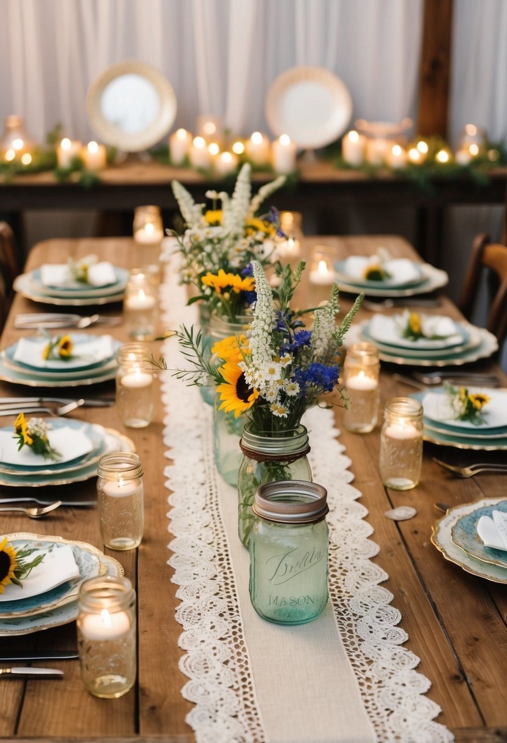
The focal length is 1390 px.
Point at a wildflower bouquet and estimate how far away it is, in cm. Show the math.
Location: (227, 244)
Endpoints: (214, 309), (243, 165)
Apparent size = √((243 − 214)² + (309 − 165)²) = 147 px
Real size ≈ 27.6 cm
Depth = focal length × real size / apparent size = 1390 × 27.6 / 147 = 261.0 cm
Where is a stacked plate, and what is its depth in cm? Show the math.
Location: (424, 348)
Endpoints: (347, 335), (497, 347)
Apparent size = √((497 − 347)² + (347 − 335)²) = 150 px
Real size ≈ 31.6 cm
Depth = focal length × real size / apparent size = 1390 × 31.6 / 150 = 292.8 cm
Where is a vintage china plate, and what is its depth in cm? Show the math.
Location: (45, 299)
Endpoints: (13, 286), (121, 300)
Apparent size = √((121 − 13)² + (300 − 286)²) = 109 px
Real size ≈ 25.2 cm
Depth = focal length × real size / apparent size = 1390 × 25.2 / 109 = 321.4 cm
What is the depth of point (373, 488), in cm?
239.4
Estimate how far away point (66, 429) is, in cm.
248.7
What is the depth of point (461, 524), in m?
2.222
